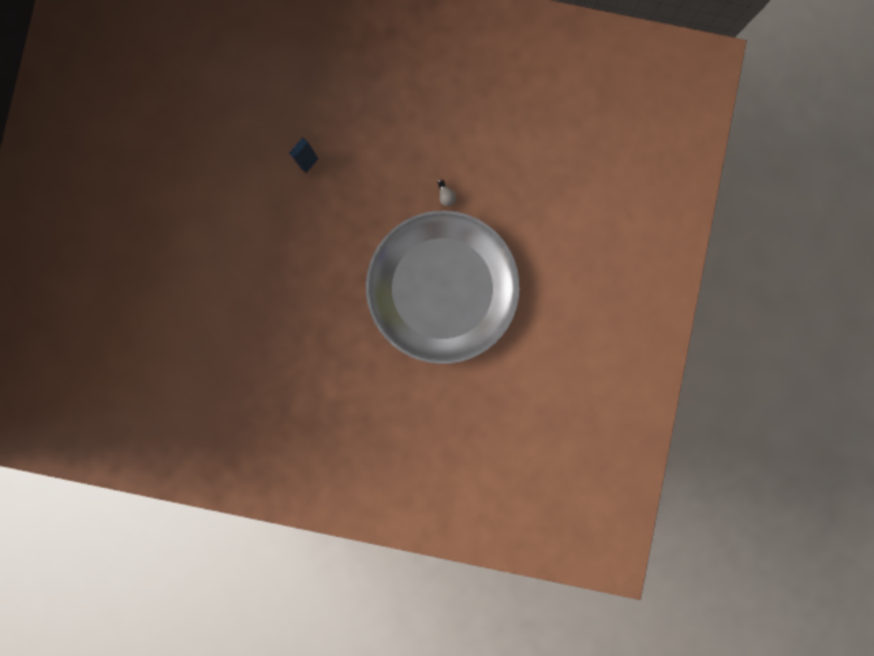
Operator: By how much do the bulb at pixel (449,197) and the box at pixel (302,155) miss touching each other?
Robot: 18.2 cm
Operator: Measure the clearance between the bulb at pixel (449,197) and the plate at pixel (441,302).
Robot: 1.4 cm
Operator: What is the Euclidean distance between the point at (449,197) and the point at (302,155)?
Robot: 21.6 cm
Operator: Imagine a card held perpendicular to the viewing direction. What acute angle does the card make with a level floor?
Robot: 2°
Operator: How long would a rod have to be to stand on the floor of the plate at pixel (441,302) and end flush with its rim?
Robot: 2.3 cm
